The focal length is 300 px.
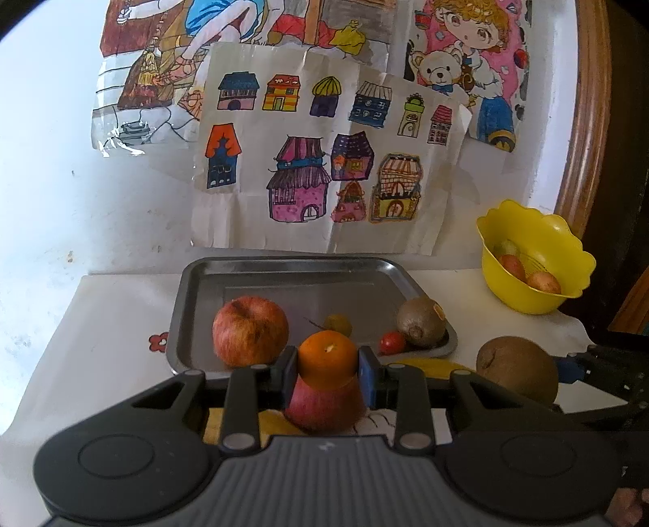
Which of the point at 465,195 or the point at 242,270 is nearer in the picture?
the point at 242,270

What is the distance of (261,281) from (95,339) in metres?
0.221

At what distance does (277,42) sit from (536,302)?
0.491m

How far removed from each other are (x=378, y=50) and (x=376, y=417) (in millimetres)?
423

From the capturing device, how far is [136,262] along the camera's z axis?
358 millimetres

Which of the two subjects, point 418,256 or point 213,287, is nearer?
point 213,287

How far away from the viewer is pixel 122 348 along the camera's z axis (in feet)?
0.805

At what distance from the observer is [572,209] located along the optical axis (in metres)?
0.397

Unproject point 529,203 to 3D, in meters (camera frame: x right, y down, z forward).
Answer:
(0.413, -0.160, 0.500)

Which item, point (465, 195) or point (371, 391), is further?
point (465, 195)

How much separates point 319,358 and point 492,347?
0.366ft

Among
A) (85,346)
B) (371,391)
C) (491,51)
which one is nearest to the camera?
(371,391)

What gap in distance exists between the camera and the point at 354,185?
384mm

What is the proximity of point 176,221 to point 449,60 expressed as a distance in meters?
0.454

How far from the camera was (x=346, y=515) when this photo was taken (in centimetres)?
3.8

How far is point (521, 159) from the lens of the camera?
44.6cm

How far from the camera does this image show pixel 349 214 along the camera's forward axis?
1.309 feet

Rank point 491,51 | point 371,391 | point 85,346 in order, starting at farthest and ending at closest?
point 491,51 > point 85,346 > point 371,391

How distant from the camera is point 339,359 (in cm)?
13.9

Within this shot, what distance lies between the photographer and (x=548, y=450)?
0.147ft

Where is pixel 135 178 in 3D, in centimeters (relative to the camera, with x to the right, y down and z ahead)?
(-24.3, -12.9, 30.5)

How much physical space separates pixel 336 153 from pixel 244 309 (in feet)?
0.753

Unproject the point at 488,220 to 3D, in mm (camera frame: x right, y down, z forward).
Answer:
(274, -104, 452)
